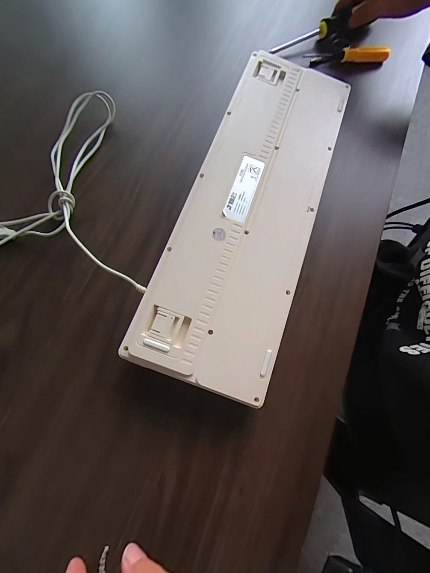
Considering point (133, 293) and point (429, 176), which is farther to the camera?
point (429, 176)

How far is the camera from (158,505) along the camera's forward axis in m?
0.22

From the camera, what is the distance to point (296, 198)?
28.5cm

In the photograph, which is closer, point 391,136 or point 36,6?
point 391,136

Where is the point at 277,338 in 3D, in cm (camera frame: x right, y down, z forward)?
(5.9, 5.0, 24.3)

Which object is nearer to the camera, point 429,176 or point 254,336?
point 254,336

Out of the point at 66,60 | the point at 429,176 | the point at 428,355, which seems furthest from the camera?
the point at 429,176

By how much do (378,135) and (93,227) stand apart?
0.40 meters

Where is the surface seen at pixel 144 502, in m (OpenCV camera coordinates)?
(-0.062, 0.190, 0.224)

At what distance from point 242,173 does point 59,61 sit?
2.118 feet

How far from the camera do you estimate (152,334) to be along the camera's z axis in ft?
0.76

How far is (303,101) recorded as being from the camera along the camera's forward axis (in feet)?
1.04

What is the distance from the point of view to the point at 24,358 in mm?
258

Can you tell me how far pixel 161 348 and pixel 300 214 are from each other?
202 mm

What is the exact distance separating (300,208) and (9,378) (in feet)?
1.14

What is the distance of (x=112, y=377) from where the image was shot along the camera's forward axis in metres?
0.25

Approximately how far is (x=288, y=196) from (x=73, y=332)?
0.27 metres

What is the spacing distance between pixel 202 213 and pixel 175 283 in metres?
0.08

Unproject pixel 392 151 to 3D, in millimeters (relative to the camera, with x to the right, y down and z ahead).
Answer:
(243, -185, 349)

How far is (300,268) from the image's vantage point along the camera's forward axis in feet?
0.88

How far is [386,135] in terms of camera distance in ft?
1.17

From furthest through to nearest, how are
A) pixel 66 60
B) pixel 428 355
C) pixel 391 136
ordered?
pixel 66 60 > pixel 391 136 > pixel 428 355

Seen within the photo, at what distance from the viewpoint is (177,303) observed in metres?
0.24
